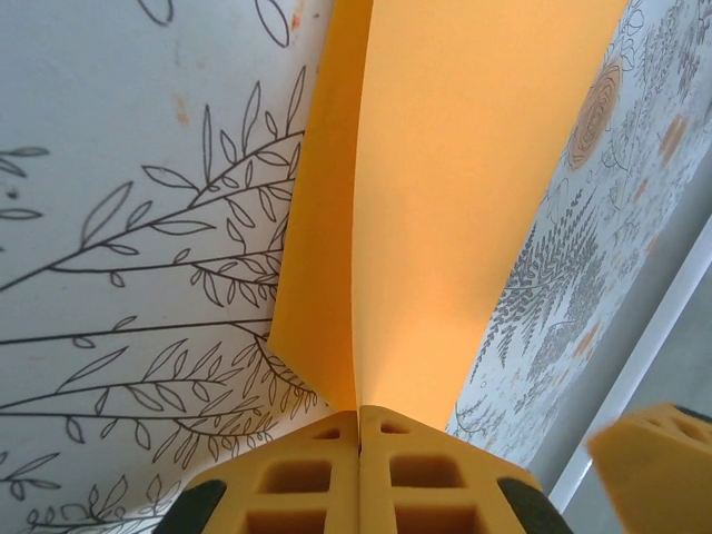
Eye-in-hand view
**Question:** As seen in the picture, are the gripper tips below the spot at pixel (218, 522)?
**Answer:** No.

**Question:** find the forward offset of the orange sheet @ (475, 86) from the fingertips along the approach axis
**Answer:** Approx. 1.2 in.

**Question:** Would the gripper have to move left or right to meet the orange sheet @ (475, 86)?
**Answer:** Right.

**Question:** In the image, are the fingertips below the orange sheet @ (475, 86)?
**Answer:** Yes.

